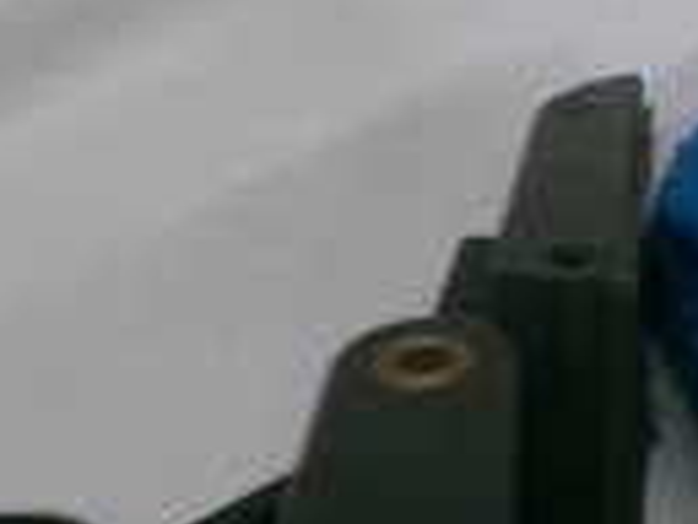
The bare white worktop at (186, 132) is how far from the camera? Approximately 11.9 centimeters
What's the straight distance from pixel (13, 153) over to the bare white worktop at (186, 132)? Approximately 1.5 centimeters
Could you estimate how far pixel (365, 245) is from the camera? Approximately 11.5 centimeters
